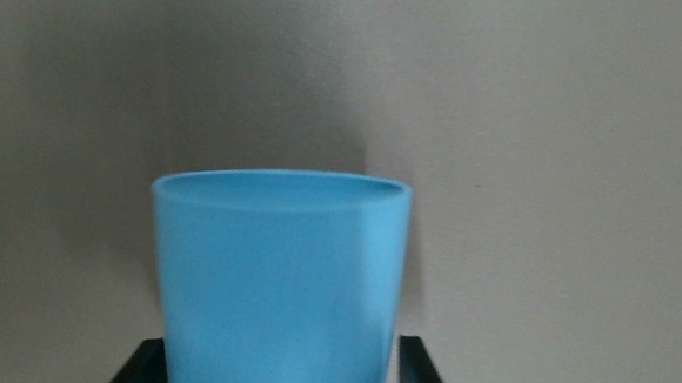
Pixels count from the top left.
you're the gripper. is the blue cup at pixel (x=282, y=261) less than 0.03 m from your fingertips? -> no
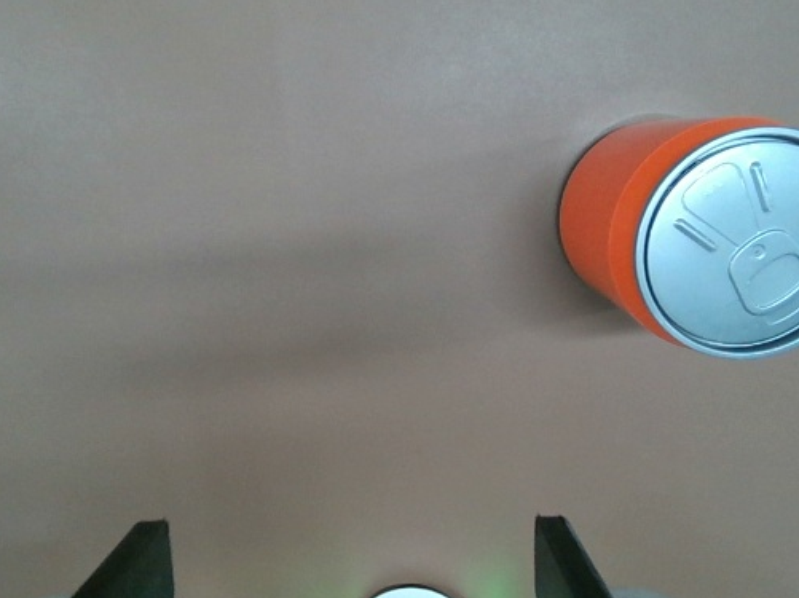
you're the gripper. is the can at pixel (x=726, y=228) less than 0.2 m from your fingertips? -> no
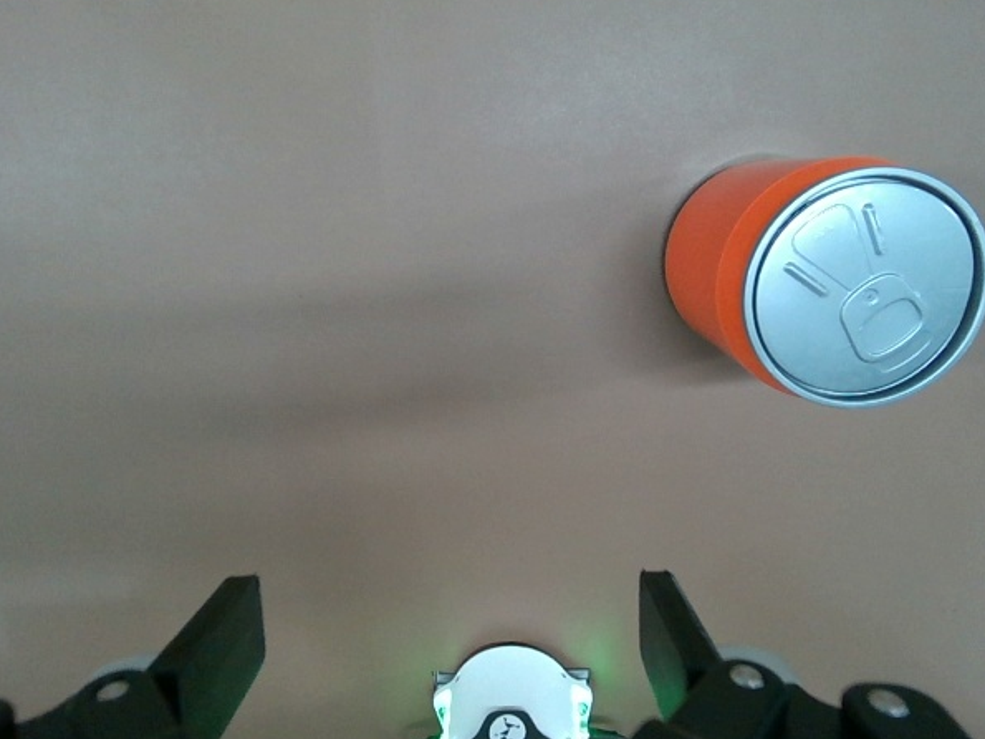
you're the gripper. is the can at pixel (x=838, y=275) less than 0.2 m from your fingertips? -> no
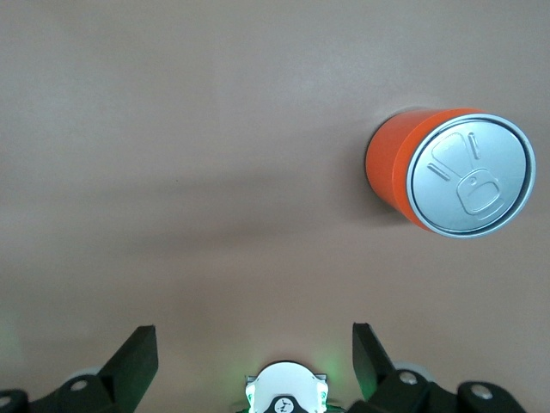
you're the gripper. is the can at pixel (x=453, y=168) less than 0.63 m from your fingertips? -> yes
